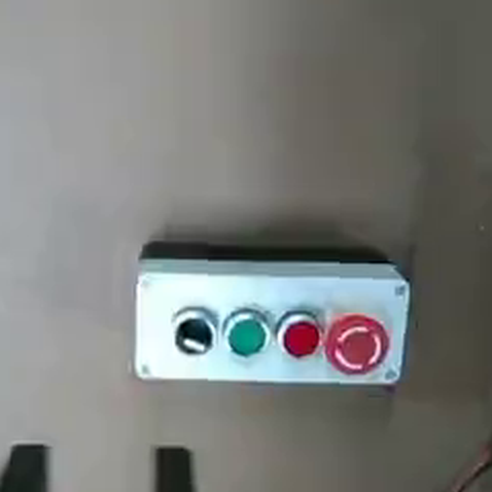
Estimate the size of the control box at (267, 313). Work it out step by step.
Actual size ≈ 17.2 cm
Opposite edges: (133, 309), (407, 318)
Size in the image = √((407 - 133)² + (318 - 309)²) = 274 px
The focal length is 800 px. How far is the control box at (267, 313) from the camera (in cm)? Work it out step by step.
Distance from the camera = focal length × actual size / size in the image = 800 × 17.2 / 274 = 50.2 cm
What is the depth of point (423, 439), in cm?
59.4
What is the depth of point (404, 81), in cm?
52.7
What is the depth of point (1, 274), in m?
0.57
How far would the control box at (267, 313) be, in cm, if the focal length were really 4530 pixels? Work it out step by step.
Distance from the camera = focal length × actual size / size in the image = 4530 × 17.2 / 274 = 284.4 cm
